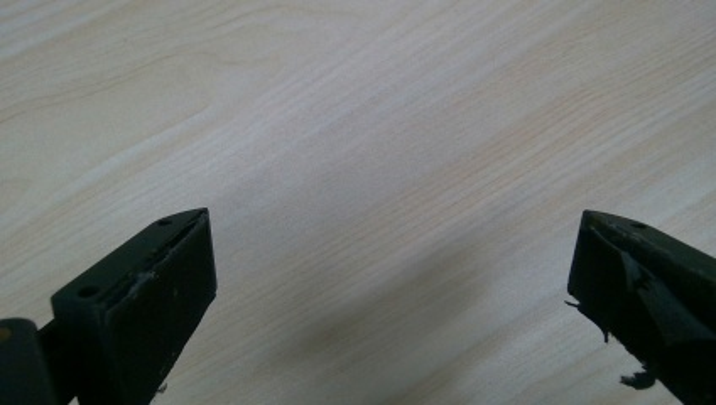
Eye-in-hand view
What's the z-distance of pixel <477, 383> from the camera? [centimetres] About 12.2 centimetres from the camera.
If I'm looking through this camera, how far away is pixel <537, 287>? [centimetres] It's roughly 12.9 centimetres from the lens.
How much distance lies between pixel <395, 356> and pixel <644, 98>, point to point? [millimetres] It's about 138 millimetres.
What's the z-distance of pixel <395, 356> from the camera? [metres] 0.124 metres from the camera.
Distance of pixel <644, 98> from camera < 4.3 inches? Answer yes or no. no
